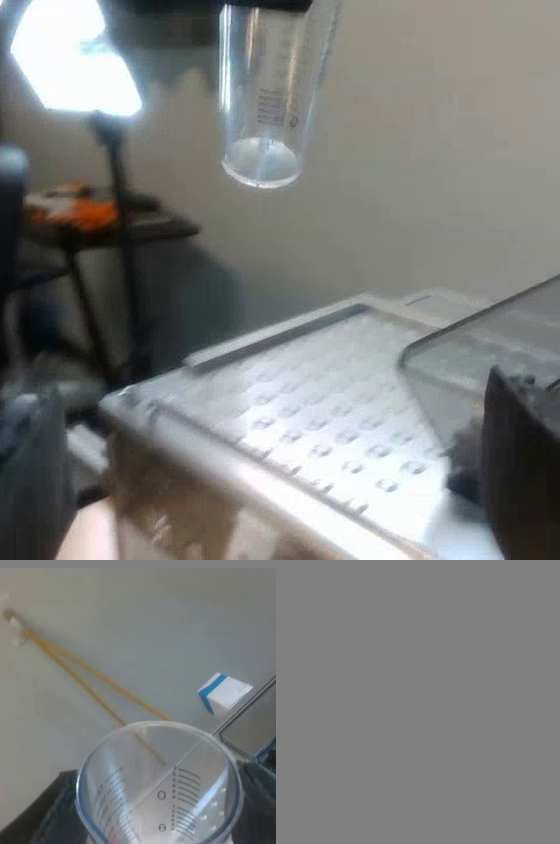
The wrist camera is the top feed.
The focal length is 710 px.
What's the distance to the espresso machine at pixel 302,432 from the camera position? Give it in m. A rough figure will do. Somewhere near 0.34 metres.
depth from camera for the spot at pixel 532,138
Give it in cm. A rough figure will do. About 110 centimetres.
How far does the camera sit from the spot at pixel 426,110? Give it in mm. Depth: 1246 millimetres.
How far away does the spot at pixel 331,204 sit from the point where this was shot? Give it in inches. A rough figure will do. Somewhere near 59 inches.
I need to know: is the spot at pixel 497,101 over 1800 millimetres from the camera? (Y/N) N
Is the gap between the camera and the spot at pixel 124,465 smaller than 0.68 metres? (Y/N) Y
